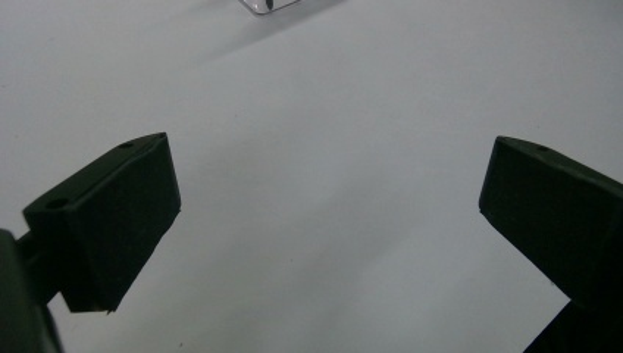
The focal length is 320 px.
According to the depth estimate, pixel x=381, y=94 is twenty-four centimetres from the camera.
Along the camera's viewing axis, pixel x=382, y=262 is seventeen centimetres out.
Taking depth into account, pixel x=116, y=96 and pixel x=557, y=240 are twenty-five centimetres apart.
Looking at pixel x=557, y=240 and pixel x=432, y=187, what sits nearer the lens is pixel x=557, y=240.
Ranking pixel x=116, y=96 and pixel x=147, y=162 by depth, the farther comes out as pixel x=116, y=96.
